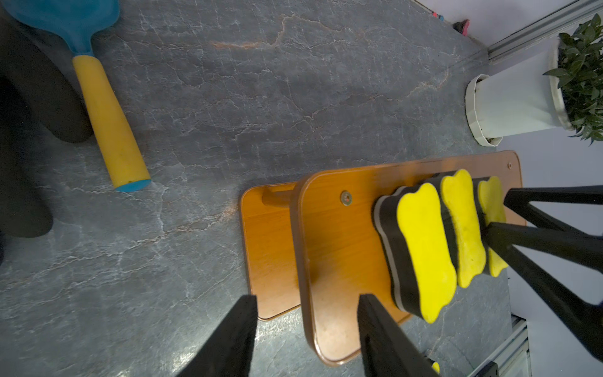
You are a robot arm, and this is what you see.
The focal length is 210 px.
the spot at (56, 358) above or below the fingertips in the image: below
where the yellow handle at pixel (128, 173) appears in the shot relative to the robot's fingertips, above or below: above
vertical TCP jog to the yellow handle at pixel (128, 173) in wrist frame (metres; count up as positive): 0.021
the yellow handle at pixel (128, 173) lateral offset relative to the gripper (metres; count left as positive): 0.138
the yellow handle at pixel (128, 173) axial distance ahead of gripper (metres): 0.091
